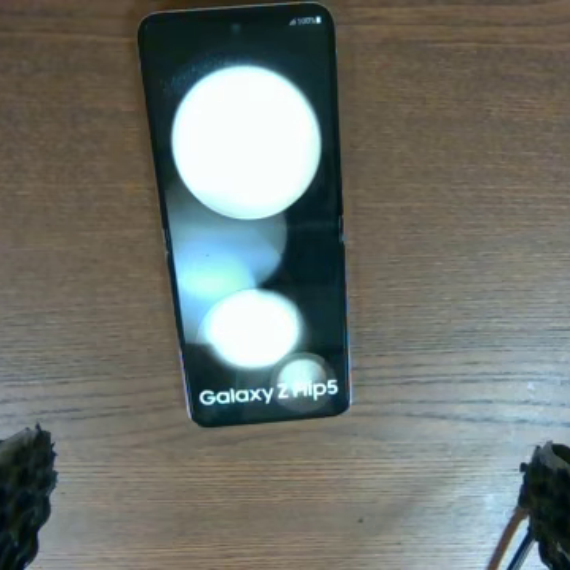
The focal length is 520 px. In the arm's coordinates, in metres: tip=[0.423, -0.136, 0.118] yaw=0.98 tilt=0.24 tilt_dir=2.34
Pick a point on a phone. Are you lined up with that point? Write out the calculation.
Phone: pixel (238, 62)
Where the gripper would land: (283, 304)
Offset right in the picture ~ -0.016 m
Offset up in the picture ~ 0.093 m
Picture right, in the arm's axes = (cos(yaw), sin(yaw)) = (cos(0.98), sin(0.98)) = (0.557, 0.830)
Picture up, in the arm's axes = (-sin(yaw), cos(yaw)) = (-0.830, 0.557)
Move = offset right * picture right + offset up * picture up = -0.016 * (0.557, 0.830) + 0.093 * (-0.830, 0.557) = (-0.086, 0.039) m
New position = tip + move = (0.423, -0.136) + (-0.086, 0.039) = (0.337, -0.097) m
Length of the move = sqrt((-0.086)**2 + 0.039**2) = 0.094 m
Lined up (within 0.02 m)? 0.094 >= 0.02, so no
